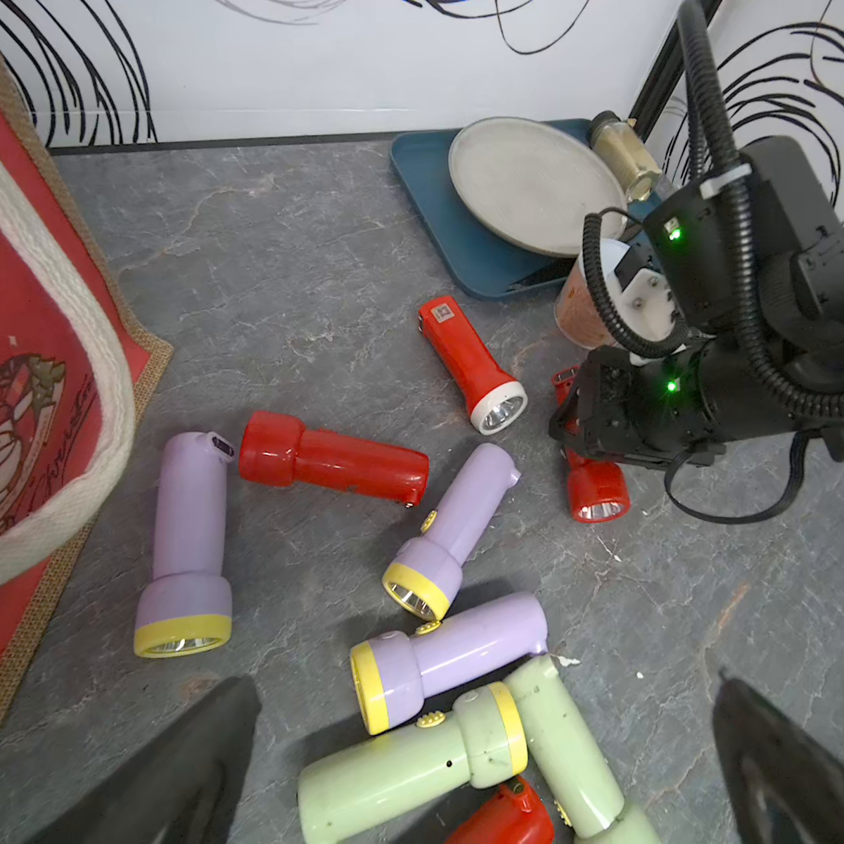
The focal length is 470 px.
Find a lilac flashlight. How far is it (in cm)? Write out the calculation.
Pixel: (406, 669)
Endpoints: (357, 694), (542, 611)
Size in pixels = √((542 − 357)² + (694 − 611)²) = 203 px
Physical size ≈ 12.0 cm
Depth = focal length × physical size ÷ size in pixels = 470 × 12.0 ÷ 203 = 27.8 cm
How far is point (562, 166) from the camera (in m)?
0.550
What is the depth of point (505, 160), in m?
0.531
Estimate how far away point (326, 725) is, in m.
0.280
